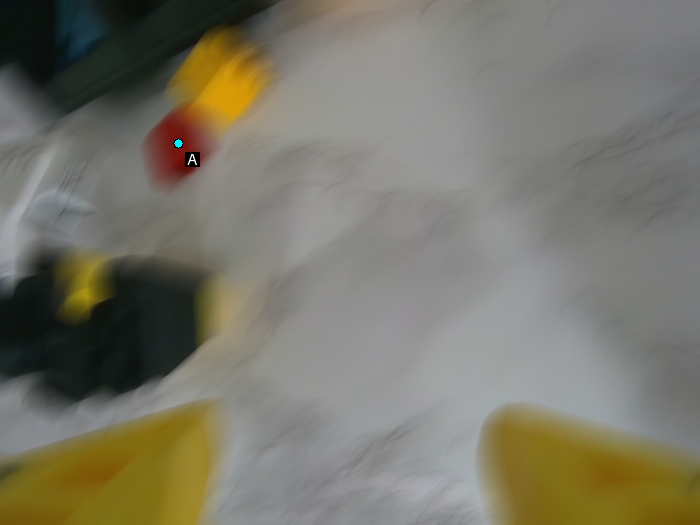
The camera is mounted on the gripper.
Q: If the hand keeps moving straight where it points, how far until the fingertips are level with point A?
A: 22.4 centimeters.
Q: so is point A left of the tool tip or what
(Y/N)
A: Y.
